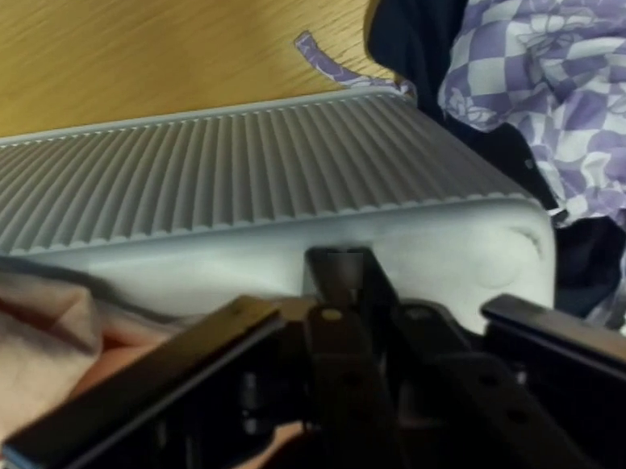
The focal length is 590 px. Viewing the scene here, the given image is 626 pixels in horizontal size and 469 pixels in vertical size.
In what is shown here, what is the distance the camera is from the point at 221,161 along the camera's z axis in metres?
0.211

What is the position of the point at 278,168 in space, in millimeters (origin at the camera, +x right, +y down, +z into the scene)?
(-12, -22, 200)

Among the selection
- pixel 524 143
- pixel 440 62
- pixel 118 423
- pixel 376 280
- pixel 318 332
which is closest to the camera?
pixel 118 423

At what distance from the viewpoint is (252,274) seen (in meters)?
0.161

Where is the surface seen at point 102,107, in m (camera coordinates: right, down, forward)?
(-0.109, -0.066, 0.295)

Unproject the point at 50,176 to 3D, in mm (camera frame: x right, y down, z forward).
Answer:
(-102, -22, 220)

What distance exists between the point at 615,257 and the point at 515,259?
0.127 metres

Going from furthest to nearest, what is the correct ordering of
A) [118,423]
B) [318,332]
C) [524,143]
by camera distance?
[524,143] > [318,332] > [118,423]

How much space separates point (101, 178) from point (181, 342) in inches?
4.56

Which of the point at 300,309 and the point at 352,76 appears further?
the point at 352,76

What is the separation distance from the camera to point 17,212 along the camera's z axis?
0.621 ft

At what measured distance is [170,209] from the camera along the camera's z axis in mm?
176

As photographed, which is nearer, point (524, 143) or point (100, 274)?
point (100, 274)

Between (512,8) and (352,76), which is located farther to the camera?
(352,76)

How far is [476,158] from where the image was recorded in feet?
0.636

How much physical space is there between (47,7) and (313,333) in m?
0.240

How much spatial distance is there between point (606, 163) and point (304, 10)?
0.151 meters

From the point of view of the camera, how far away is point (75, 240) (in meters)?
0.163

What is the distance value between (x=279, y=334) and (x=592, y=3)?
20.3 centimetres

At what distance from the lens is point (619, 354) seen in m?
0.117

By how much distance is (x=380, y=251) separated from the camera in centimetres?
16.2

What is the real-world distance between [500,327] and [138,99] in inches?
9.04

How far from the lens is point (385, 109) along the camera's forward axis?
0.843ft
